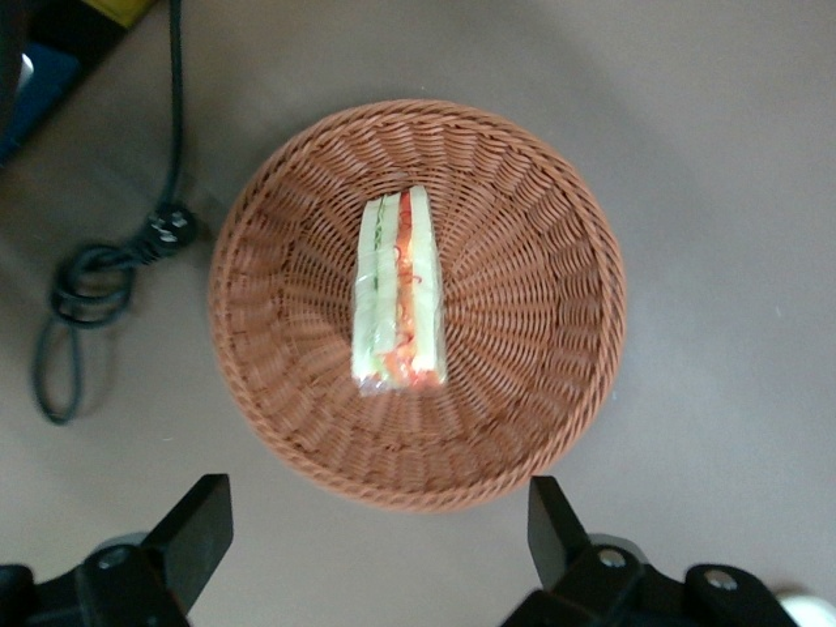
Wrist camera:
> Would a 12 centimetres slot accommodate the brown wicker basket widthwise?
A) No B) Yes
A
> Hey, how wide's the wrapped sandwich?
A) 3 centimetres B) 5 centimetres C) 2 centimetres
B
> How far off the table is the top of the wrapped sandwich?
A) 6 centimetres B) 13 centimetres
B
